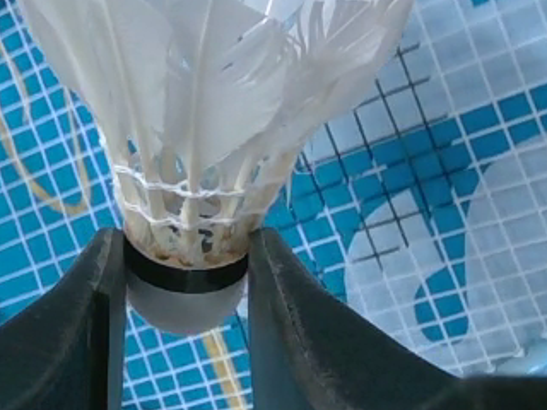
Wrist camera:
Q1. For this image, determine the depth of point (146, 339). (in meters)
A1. 0.247 m

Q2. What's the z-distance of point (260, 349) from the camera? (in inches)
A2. 4.4 in

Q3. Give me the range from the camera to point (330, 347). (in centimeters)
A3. 8.8 cm

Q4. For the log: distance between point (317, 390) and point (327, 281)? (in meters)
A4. 0.163 m

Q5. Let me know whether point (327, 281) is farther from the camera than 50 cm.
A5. no

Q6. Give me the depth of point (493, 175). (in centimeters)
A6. 22.0 cm

